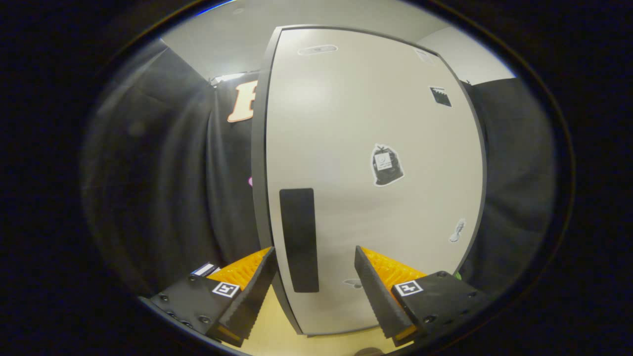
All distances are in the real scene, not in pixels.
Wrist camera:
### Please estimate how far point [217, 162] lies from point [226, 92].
0.544m

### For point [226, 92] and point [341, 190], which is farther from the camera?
point [226, 92]

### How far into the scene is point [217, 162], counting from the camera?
0.704m

